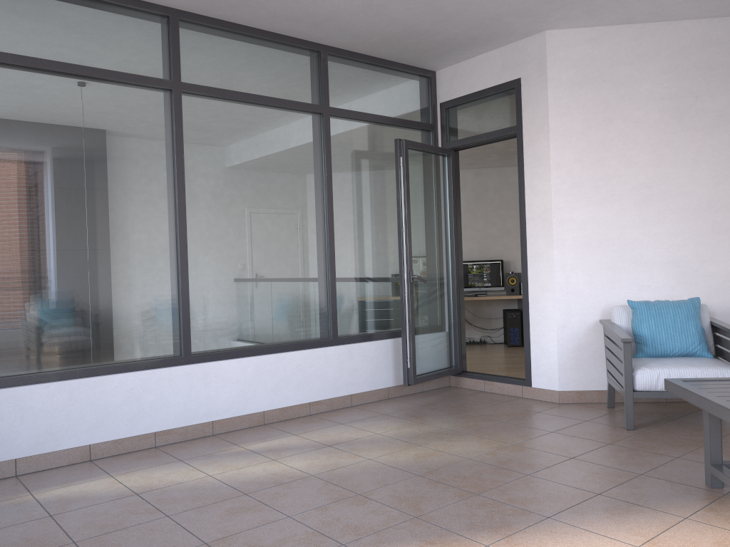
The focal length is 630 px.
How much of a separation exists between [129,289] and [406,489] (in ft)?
7.13

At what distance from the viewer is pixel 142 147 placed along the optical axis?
13.5 ft

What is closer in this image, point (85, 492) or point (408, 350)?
point (85, 492)

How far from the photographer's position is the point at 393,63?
549 centimetres

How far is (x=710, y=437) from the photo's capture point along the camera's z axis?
9.80 feet

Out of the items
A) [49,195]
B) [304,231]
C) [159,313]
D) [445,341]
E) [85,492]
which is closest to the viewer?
[85,492]

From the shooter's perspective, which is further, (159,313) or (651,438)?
(159,313)

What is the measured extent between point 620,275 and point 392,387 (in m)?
2.04

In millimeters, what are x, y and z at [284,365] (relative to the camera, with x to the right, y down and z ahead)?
(-600, 685, 4689)

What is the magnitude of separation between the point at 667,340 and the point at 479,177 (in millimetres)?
5748

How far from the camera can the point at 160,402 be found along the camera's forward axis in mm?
4093

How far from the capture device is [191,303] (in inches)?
170

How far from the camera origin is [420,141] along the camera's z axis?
18.8 ft

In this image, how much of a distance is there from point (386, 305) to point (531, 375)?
1.32m

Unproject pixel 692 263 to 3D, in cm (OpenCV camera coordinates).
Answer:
(249, -8, 480)

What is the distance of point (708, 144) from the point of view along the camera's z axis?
4778 mm

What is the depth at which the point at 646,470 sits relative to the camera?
10.7 ft

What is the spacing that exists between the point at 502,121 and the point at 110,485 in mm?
3959

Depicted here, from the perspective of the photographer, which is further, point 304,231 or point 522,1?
point 304,231

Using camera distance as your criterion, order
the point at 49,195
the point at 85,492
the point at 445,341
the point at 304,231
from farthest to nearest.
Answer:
the point at 445,341 > the point at 304,231 > the point at 49,195 > the point at 85,492

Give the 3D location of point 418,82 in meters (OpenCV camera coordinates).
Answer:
(0.49, -1.73, 5.71)

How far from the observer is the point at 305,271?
4900mm

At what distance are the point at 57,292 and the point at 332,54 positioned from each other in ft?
9.13
